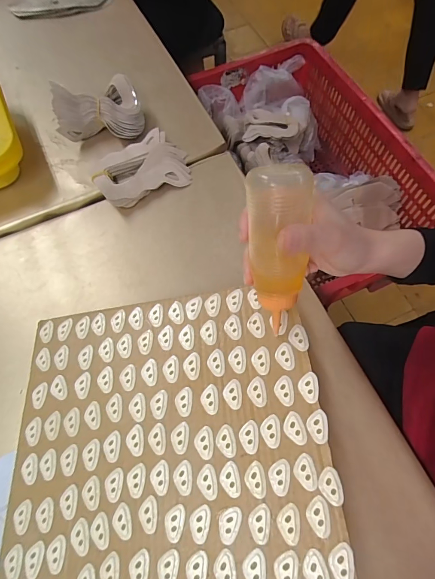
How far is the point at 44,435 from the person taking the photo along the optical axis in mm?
329

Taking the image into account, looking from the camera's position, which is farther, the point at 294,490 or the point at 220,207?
the point at 220,207

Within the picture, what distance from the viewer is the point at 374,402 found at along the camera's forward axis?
1.171 feet

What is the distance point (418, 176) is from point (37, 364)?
2.431 feet

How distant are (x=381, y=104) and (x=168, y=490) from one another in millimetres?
1709

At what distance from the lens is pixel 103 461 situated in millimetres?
309

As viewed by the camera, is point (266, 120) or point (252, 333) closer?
point (252, 333)

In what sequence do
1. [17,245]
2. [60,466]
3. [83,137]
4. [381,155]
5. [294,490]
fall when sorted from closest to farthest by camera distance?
[294,490] → [60,466] → [17,245] → [83,137] → [381,155]

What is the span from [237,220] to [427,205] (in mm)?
470

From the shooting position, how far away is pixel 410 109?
1.371m

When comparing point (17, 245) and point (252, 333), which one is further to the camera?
point (17, 245)

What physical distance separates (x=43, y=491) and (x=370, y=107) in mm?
861

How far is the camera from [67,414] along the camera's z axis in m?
0.335

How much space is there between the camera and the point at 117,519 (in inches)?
11.20

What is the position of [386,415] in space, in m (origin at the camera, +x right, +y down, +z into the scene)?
(0.173, 0.129, 0.352)

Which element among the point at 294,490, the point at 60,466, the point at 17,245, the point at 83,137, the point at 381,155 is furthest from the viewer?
the point at 381,155

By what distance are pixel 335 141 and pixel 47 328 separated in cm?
81.4

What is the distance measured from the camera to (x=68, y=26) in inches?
23.16

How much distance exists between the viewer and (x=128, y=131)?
0.473m

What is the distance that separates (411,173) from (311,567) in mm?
707

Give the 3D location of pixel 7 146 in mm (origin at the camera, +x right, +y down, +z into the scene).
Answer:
(-256, -174, 417)

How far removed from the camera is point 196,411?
0.312 meters

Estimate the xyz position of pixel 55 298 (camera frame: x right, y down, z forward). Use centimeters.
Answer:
(-19.3, 1.1, 40.6)
